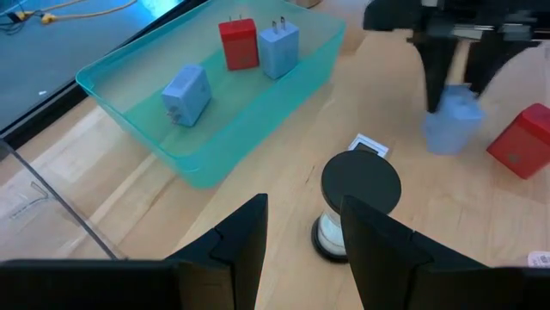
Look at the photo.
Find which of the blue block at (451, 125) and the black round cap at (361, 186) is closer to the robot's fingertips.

The black round cap

